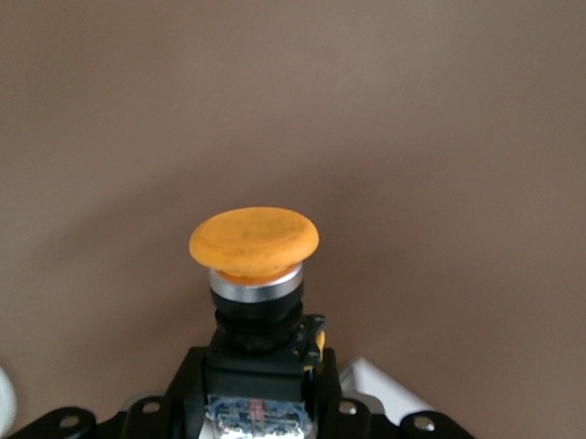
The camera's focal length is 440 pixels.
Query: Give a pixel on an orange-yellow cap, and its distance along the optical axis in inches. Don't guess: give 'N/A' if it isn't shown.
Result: [256, 239], 5.5 in
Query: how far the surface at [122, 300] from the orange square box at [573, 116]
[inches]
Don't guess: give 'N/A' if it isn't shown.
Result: N/A
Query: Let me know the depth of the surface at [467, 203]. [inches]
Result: about 17.6 in
